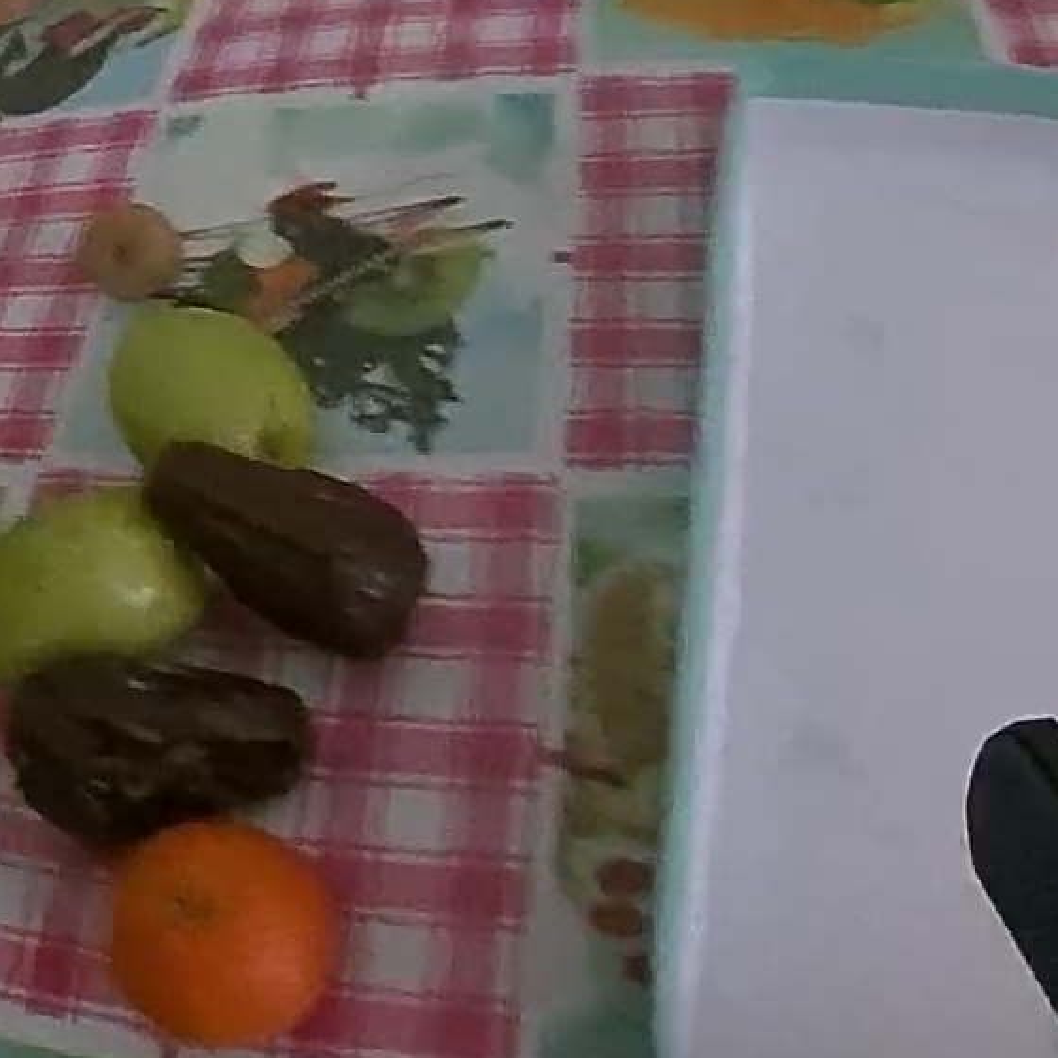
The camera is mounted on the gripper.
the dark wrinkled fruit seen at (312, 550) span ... 54 mm
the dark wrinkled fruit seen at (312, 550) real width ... 27 mm
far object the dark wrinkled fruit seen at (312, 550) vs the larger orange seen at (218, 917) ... the dark wrinkled fruit
